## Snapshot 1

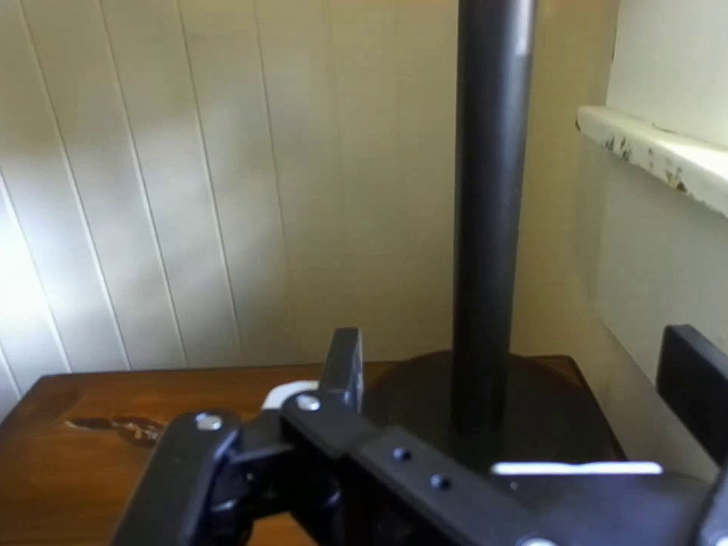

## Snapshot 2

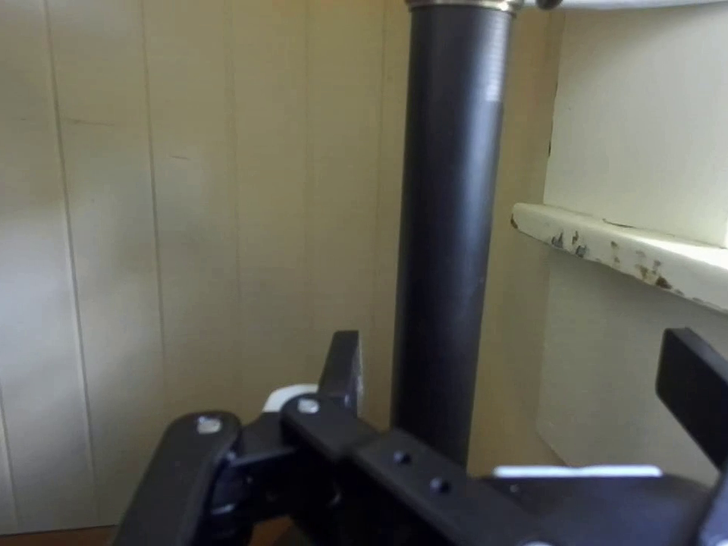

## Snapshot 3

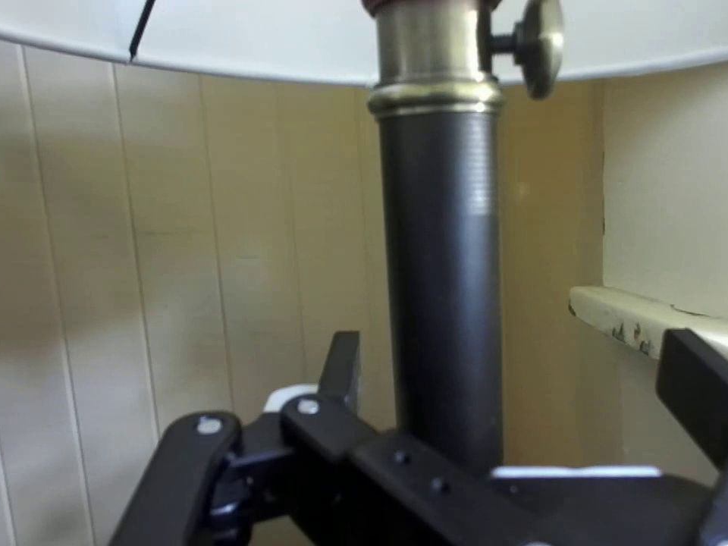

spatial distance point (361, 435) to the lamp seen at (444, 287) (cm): 5.7
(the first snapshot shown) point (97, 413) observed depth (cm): 38.8
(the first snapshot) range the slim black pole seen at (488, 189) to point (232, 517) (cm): 18.2
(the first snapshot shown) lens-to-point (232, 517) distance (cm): 11.2
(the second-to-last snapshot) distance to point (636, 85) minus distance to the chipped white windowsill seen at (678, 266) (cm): 6.0
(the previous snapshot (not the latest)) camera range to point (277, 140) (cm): 60.2
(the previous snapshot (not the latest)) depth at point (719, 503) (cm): 7.3
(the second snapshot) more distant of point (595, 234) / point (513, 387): point (513, 387)
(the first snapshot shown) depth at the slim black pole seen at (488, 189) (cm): 25.0
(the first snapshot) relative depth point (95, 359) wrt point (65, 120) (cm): 15.0
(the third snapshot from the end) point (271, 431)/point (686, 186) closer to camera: point (271, 431)
